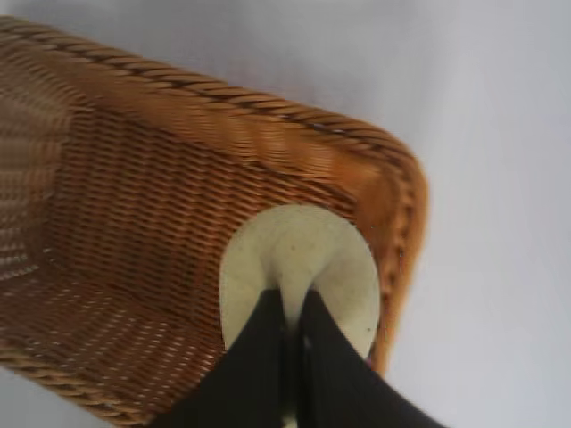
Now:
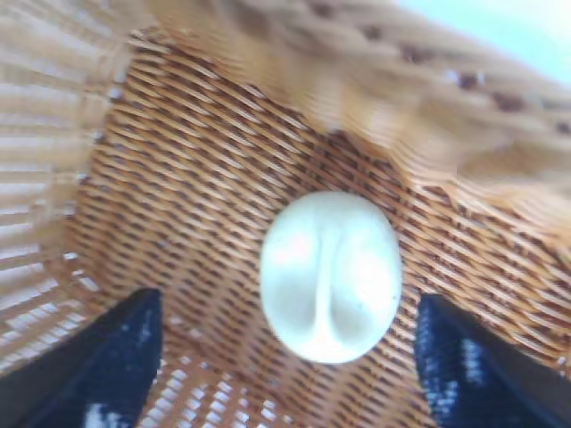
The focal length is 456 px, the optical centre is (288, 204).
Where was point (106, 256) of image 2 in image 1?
[69, 244]
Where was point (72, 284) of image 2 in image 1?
[50, 267]
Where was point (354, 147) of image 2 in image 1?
[209, 147]
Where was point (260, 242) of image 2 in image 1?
[164, 216]
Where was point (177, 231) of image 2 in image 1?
[111, 218]
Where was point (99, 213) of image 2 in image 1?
[62, 216]
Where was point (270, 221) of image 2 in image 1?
[169, 202]
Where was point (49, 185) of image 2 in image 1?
[28, 202]
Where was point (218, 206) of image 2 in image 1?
[134, 197]
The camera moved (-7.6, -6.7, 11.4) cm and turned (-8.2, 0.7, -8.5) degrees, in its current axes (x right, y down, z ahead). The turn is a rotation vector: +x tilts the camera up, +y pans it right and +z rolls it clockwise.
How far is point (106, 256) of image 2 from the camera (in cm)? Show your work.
Match in image 1: (69, 244)
Lens distortion: small
Corrected for the turn = (69, 244) rotated by (8.2, -0.7, 8.5) degrees = (63, 145)
Disparity in y = 145 − 256 = -111 px
Pixels from centre = 145 − 204 = -59 px
Depth = (focal length × move down − pixels from centre × move ahead) ÷ disparity = (456 × (-6.7) − (-59) × 11.4) ÷ (-111) = (-3055.2 − (-672.6)) ÷ (-111) = -2382.6 ÷ (-111) = 21.5 cm
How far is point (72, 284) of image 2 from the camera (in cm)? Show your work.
Match in image 1: (50, 267)
Lens distortion: small
Corrected for the turn = (50, 267) rotated by (8.2, -0.7, 8.5) degrees = (42, 166)
Disparity in y = 166 − 284 = -118 px
Pixels from centre = 166 − 204 = -38 px
Depth = (focal length × move down − pixels from centre × move ahead) ÷ disparity = (456 × (-6.7) − (-38) × 11.4) ÷ (-118) = (-3055.2 − (-433.2)) ÷ (-118) = -2622 ÷ (-118) = 22.2 cm
